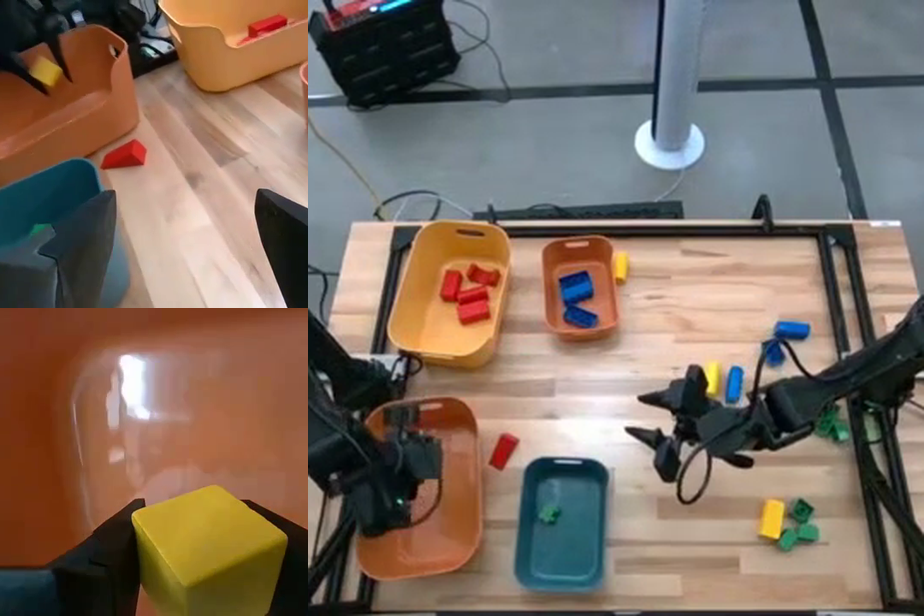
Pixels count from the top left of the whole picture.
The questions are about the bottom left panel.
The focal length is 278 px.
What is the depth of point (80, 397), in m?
0.185
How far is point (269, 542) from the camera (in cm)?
6.6
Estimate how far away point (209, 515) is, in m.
0.075
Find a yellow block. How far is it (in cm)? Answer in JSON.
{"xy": [206, 550], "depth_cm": 6.5}
